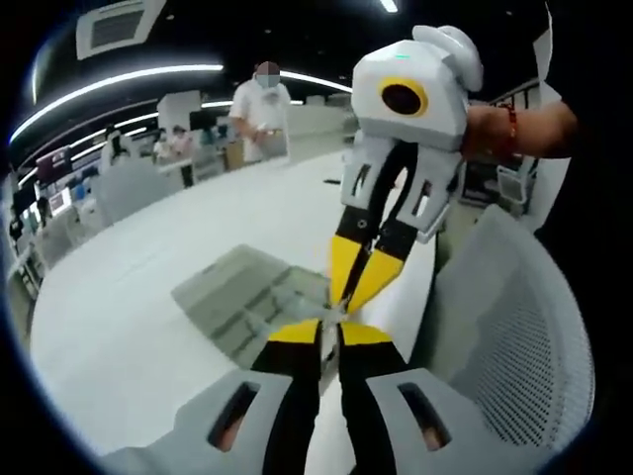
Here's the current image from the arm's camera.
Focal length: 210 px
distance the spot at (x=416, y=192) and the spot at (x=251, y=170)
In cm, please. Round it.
121 centimetres
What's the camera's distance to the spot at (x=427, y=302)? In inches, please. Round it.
12 inches
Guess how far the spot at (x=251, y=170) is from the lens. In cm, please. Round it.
118 centimetres
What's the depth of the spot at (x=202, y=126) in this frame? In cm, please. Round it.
290 centimetres
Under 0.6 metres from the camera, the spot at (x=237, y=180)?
nope
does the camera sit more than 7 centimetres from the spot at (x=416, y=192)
yep
